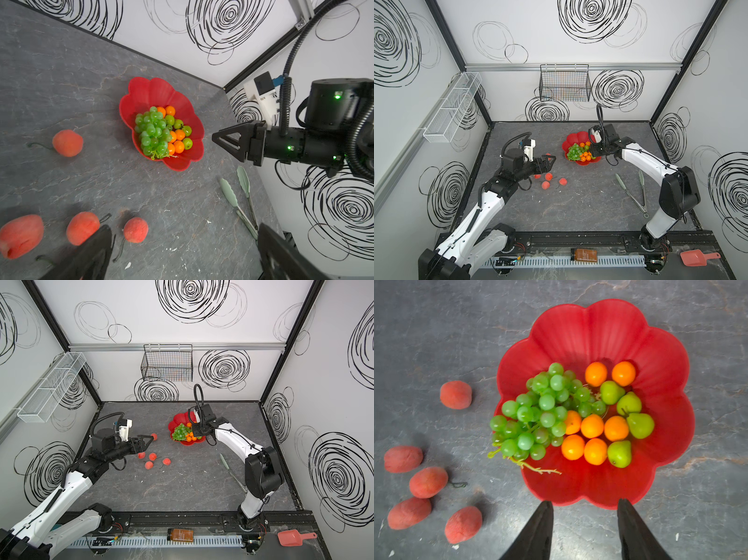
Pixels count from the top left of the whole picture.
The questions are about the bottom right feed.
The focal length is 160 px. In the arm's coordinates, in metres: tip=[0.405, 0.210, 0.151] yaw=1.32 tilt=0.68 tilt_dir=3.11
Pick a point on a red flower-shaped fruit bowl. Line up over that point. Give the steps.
Red flower-shaped fruit bowl: at (607, 329)
Spot straight below the gripper: (597, 477)
Error right in the picture ~ 0.020 m
Error up in the picture ~ 0.190 m
Picture right, in the arm's axes = (cos(yaw), sin(yaw)) = (cos(1.32), sin(1.32)) = (0.248, 0.969)
Picture up, in the arm's axes = (-sin(yaw), cos(yaw)) = (-0.969, 0.248)
Move = error right * picture right + error up * picture up = 0.020 * (0.248, 0.969) + 0.190 * (-0.969, 0.248) = (-0.179, 0.067) m
Target = tip + move = (0.405, 0.210) + (-0.179, 0.067) = (0.226, 0.277) m
Distance to move = sqrt((-0.179)**2 + 0.067**2) = 0.191 m
Lined up before the move (within 0.02 m)? 0.191 >= 0.02, so no
